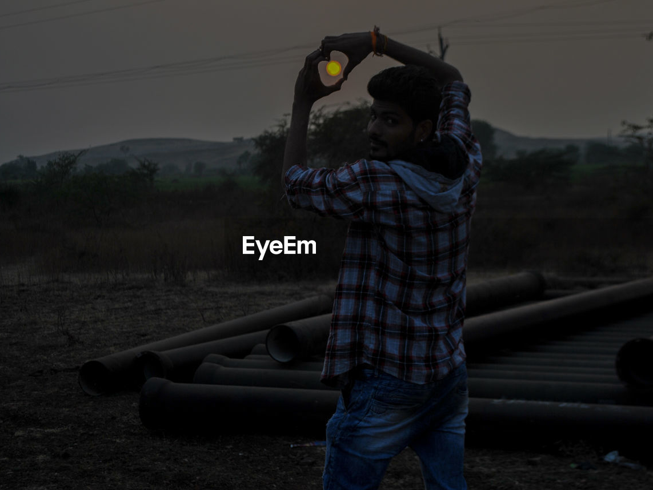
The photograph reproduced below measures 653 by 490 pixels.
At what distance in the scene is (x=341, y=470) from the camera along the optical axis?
1885 mm

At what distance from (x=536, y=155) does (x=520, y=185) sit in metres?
3.70

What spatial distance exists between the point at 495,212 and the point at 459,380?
77.7ft

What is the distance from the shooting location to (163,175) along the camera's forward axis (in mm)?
8074

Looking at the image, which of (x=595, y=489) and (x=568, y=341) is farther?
(x=568, y=341)

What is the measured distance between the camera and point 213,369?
4.97 m

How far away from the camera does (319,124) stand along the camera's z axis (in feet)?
52.3

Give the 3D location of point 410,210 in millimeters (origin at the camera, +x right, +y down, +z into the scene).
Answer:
(213, -88, 1845)

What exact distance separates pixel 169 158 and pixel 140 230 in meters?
1.58

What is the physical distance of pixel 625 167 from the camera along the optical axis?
107ft

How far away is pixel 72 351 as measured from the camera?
631cm

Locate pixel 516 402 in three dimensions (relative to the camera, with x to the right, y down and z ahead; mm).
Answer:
(1090, 900, 4161)

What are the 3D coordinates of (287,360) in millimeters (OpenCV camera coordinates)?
(-265, 789, 4980)

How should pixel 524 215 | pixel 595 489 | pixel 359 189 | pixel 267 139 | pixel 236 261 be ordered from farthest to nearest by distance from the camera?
pixel 524 215 → pixel 267 139 → pixel 236 261 → pixel 595 489 → pixel 359 189

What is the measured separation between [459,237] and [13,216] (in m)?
5.14

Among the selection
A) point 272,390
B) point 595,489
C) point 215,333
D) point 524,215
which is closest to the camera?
point 595,489

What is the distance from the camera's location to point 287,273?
1309 cm

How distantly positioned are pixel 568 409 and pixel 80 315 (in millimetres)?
4568

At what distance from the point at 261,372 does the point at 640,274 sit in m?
11.3

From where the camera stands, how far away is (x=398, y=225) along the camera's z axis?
1849mm

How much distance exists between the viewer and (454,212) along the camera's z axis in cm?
192

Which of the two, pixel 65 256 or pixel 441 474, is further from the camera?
pixel 65 256

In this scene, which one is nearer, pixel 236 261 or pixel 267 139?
pixel 236 261
